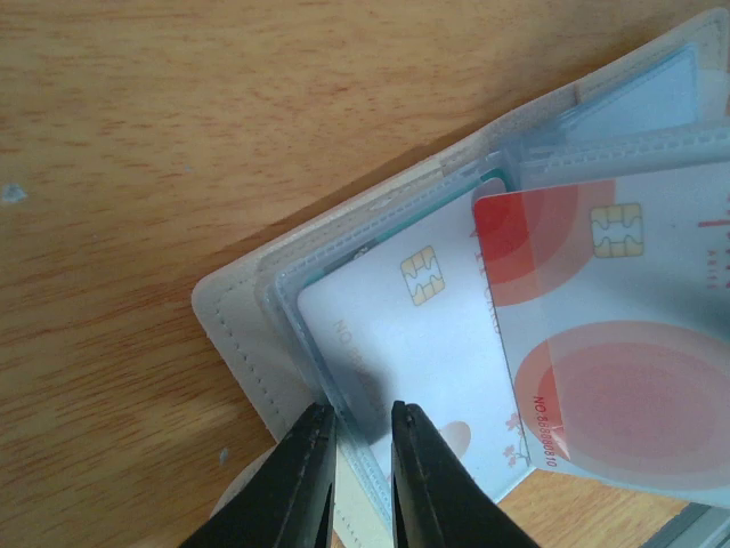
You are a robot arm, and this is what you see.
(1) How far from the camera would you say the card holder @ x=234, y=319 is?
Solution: Approximately 3.3 inches
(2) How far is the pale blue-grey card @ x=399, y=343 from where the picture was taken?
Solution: Approximately 3.8 inches
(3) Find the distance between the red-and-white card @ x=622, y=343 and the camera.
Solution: Approximately 3.6 inches
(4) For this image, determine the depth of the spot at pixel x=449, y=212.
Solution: Approximately 3.8 inches
